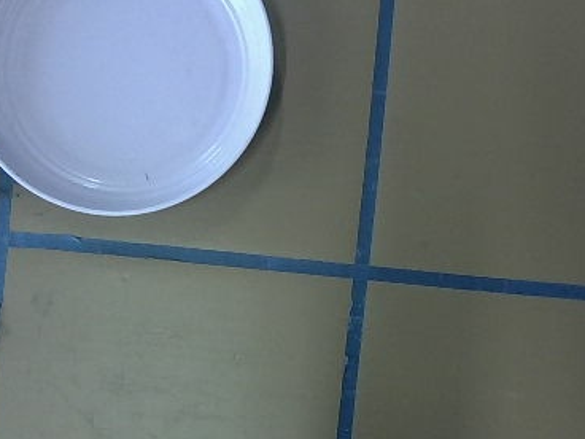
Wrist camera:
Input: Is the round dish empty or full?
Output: Empty, apart from a tiny dark mark
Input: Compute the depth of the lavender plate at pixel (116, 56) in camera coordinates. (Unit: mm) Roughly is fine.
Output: 492mm
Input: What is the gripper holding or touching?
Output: Nothing that can be seen
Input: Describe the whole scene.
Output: A pale, round plate or shallow dish sits at the upper left on a dull brownish surface. Strips of blue tape cross the surface and divide it into sections. The other sections in view have nothing on them apart from some faint marks.
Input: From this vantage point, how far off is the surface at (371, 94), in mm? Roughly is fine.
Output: 493mm
